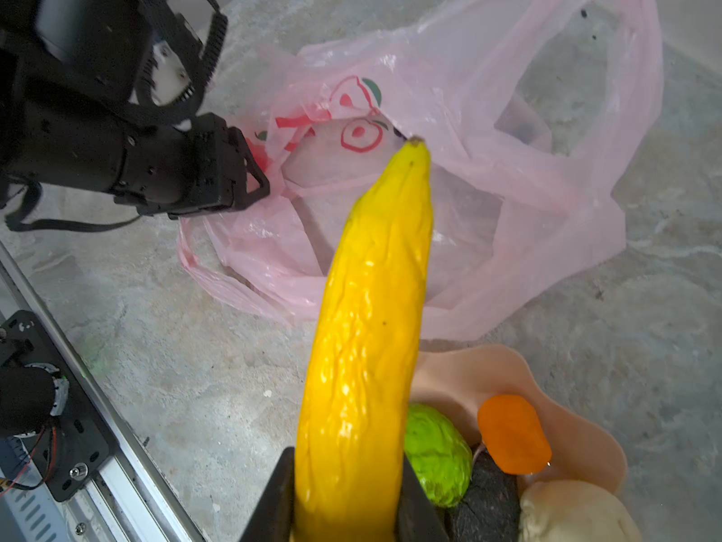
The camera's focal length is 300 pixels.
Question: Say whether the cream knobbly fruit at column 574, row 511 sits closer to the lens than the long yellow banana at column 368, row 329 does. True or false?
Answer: false

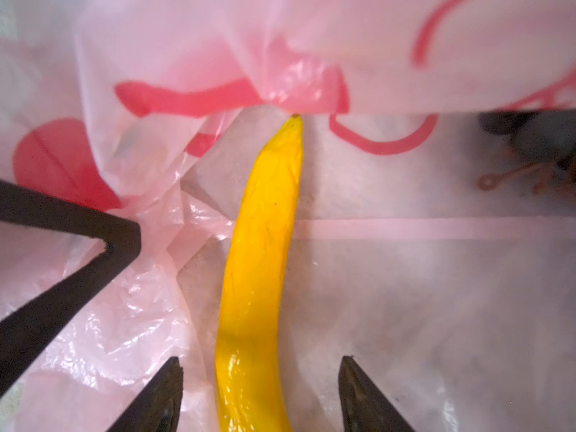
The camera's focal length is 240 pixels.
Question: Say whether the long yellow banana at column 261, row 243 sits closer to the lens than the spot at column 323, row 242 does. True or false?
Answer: true

